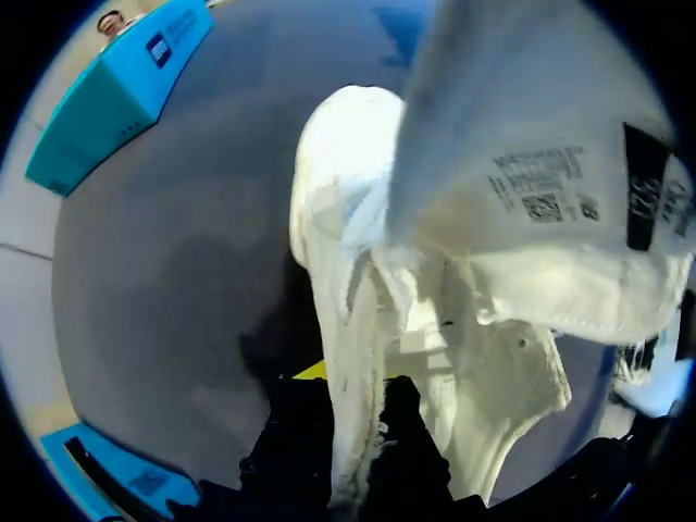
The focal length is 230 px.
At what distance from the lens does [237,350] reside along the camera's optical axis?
0.144 metres

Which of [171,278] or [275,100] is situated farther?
[275,100]

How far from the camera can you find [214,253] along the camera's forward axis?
0.152 metres

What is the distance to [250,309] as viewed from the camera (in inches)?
5.84

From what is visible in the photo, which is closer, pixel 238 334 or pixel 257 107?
pixel 238 334

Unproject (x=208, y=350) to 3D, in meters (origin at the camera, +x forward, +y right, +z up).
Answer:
(0.142, -0.103, -0.063)

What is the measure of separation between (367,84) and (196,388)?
32.1 cm

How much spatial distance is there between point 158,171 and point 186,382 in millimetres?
203

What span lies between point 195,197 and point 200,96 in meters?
0.153

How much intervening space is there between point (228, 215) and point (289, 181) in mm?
54

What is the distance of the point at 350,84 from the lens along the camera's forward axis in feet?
0.587

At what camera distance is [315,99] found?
0.174m

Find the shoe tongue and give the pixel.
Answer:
[510,120]

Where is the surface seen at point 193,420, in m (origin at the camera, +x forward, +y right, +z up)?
(0.132, -0.132, -0.133)

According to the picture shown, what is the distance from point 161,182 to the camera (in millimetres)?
159

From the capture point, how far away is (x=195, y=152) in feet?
0.538

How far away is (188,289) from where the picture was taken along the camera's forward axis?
5.82 inches

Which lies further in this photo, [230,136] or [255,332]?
[230,136]
